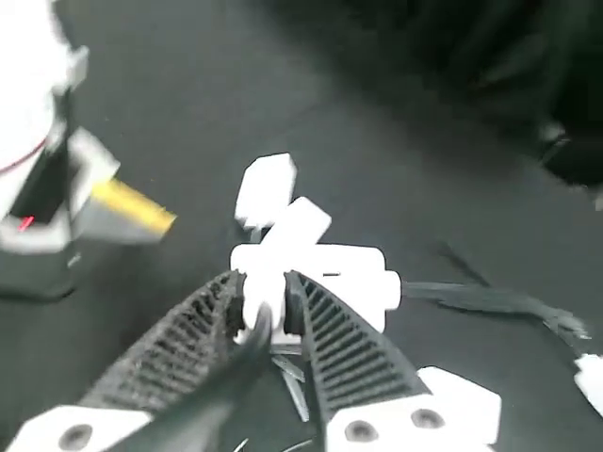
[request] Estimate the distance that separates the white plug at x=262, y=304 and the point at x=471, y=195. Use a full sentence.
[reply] Taking depth into account, the white plug at x=262, y=304 and the point at x=471, y=195 are 292 millimetres apart.
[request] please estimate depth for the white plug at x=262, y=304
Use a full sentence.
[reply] In camera coordinates, the white plug at x=262, y=304 has a depth of 122 millimetres.
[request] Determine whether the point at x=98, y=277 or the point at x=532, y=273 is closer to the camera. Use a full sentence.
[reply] Weighing the point at x=98, y=277 against the point at x=532, y=273 for camera distance, the nearer is the point at x=98, y=277.
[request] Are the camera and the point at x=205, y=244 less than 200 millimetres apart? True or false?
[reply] false
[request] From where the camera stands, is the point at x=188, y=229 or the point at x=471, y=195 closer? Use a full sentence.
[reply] Of the point at x=471, y=195 and the point at x=188, y=229, the one nearer the lens is the point at x=188, y=229.
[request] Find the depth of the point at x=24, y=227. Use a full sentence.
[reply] The camera's distance to the point at x=24, y=227 comes out to 166 millimetres.
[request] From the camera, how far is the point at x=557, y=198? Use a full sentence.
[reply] In this image, the depth of the point at x=557, y=198 is roughly 383 millimetres.
